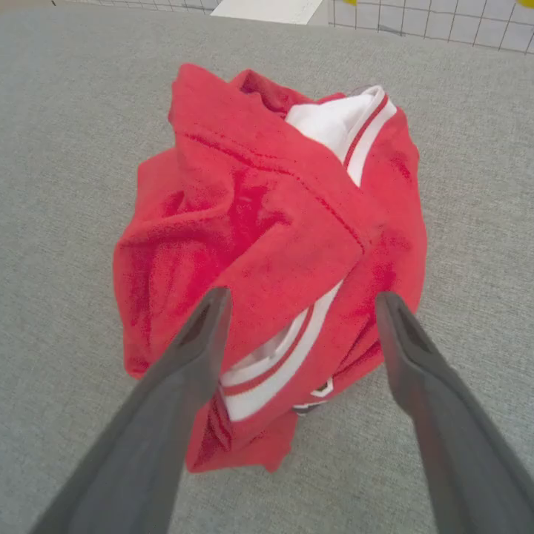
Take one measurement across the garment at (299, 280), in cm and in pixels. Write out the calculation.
Actual size ≈ 12.2 cm
Edges: (114, 257), (419, 295)
Size in the image = √((419 − 114)² + (295 − 257)²) = 307 px
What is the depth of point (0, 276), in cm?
21.9
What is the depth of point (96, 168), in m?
0.248
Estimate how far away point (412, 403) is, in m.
0.078
